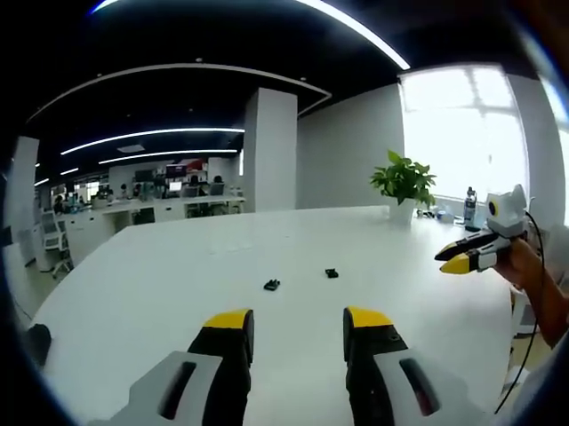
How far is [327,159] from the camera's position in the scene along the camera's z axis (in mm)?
3137

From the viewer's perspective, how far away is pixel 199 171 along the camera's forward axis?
5038 millimetres

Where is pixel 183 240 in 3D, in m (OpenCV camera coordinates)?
(-0.342, 0.057, 0.520)

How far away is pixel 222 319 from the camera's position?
8.4 cm

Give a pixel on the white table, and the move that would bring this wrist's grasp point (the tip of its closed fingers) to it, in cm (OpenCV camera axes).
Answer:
(160,293), offset (-21.7, 6.7, 11.6)

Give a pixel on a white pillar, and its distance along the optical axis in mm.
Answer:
[269, 146], 2600 mm

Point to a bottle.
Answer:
[469, 206]

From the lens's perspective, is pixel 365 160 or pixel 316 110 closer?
pixel 365 160

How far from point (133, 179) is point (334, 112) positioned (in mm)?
5045

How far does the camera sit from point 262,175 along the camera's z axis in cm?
265.5

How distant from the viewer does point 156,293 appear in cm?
23.7

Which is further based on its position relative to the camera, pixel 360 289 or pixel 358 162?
pixel 358 162

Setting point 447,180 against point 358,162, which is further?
point 358,162

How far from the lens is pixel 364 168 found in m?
2.53

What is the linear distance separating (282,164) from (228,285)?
2.65 metres

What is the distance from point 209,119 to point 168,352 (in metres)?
4.55

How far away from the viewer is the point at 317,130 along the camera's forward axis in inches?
126.95

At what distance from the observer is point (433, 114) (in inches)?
60.76

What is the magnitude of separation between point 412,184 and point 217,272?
88.1cm

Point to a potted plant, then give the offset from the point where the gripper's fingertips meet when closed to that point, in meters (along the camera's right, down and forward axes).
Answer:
(404, 182), offset (0.535, -0.242, 0.637)

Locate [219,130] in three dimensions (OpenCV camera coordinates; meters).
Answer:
(-1.986, -2.496, 4.397)
